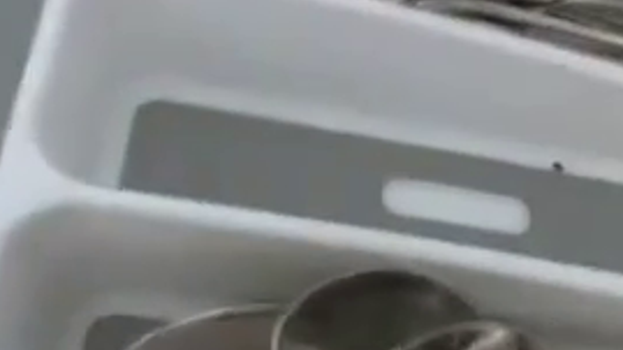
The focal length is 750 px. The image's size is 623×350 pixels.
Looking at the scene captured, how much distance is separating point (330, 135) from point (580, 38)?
0.08 meters

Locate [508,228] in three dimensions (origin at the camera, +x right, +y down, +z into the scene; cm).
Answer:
(5.6, 1.5, 20.7)

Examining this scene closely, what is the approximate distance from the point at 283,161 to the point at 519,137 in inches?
2.70

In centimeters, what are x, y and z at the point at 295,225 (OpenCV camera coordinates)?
(-0.3, 1.1, 15.9)

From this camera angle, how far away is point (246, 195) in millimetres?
203

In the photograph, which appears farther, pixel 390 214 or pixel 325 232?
pixel 390 214

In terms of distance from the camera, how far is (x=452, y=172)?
213mm

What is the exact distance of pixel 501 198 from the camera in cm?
21.1

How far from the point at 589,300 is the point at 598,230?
46 mm

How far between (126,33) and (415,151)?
0.08 m

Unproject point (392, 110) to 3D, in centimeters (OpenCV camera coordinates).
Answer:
(2.4, -1.8, 21.4)

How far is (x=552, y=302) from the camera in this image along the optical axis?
170 millimetres

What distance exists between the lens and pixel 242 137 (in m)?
0.21

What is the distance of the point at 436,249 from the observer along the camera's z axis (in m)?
0.16

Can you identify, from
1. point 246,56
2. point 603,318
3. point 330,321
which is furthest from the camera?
point 246,56

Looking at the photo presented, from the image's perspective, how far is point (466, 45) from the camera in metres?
0.19

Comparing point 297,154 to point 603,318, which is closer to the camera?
point 603,318

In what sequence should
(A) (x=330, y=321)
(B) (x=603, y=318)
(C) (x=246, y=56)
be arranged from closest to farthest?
(A) (x=330, y=321), (B) (x=603, y=318), (C) (x=246, y=56)

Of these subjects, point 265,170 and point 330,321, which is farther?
point 265,170

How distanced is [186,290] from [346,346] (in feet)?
0.16

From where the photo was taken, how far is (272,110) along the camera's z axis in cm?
21.5

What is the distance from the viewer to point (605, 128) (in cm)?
21.0

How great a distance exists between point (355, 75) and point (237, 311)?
0.270ft
